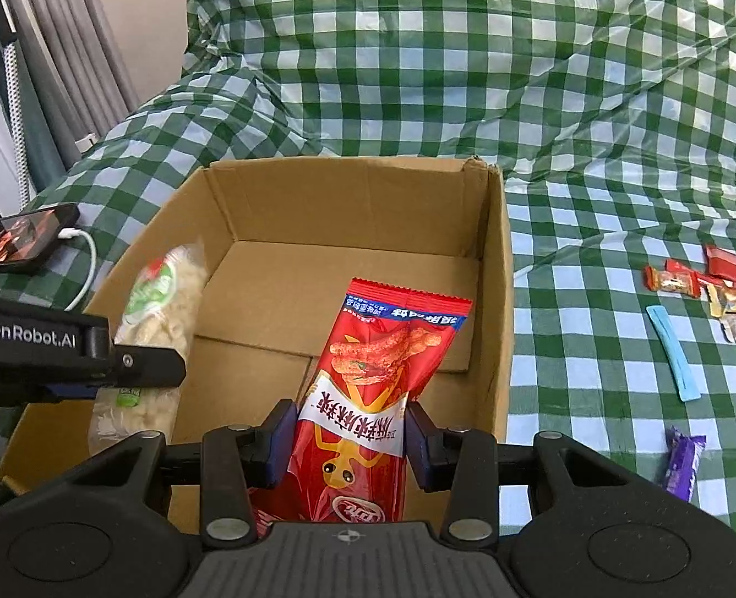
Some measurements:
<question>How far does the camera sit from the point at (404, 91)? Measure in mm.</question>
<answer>~526 mm</answer>
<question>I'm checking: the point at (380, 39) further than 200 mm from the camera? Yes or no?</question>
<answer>yes</answer>
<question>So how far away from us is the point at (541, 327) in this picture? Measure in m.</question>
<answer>~0.353 m</answer>
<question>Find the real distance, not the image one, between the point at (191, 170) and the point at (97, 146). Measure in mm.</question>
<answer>~155 mm</answer>
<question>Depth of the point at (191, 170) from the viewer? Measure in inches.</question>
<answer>~16.3 in</answer>
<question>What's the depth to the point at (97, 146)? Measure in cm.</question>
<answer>~41.2 cm</answer>
